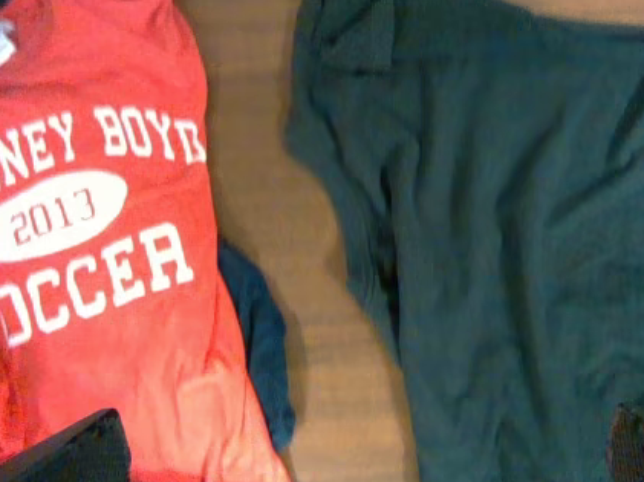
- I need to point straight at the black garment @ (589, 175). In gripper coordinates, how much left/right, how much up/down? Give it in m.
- In the tool frame, pointing the fingers straight at the black garment @ (589, 175) calls for a shift of 0.201 m to the right and 0.060 m down.
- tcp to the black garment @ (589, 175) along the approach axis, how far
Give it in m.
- The approach-axis offset between the TCP and the black garment @ (589, 175) is 0.375 m.
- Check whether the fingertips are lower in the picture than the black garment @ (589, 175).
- Yes.
